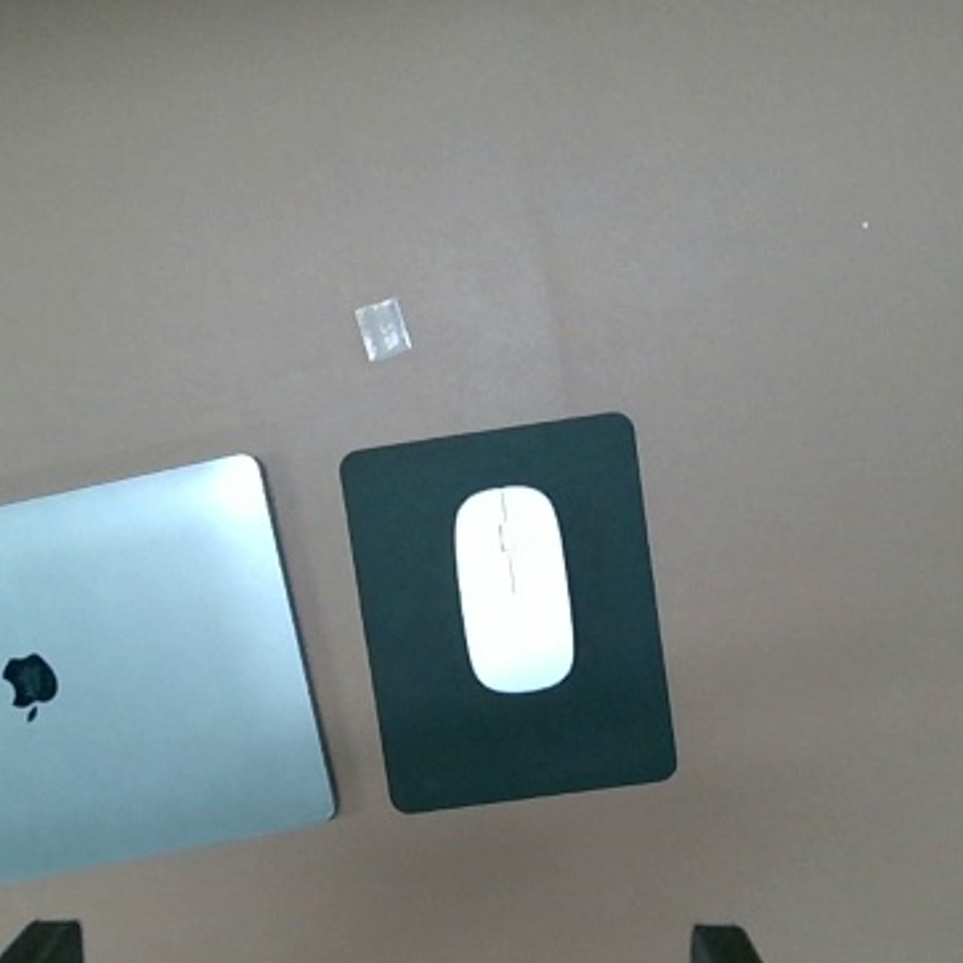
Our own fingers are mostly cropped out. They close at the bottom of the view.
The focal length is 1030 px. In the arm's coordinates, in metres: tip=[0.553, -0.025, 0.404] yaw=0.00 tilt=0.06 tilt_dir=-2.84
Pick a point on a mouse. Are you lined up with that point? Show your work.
Mouse: pixel (513, 577)
Going straight down, the gripper lands at: (479, 594)
Offset right in the image ≈ 0.019 m
Offset up in the image ≈ 0.009 m
Image right, in the arm's axes = (cos(yaw), sin(yaw)) = (cos(0.00), sin(0.00)) = (1.000, 0.000)
Image up, in the arm's axes = (-sin(yaw), cos(yaw)) = (0.000, 1.000)
Move = offset right × image right + offset up × image up = 0.019 × (1.000, 0.000) + 0.009 × (0.000, 1.000) = (0.019, 0.009) m
Goal = tip + move = (0.553, -0.025) + (0.019, 0.009) = (0.572, -0.016) m
Length of the move = √(0.019² + 0.009²) = 0.021 m
Lined up (within 0.02 m)? 0.021 ≥ 0.02, so no
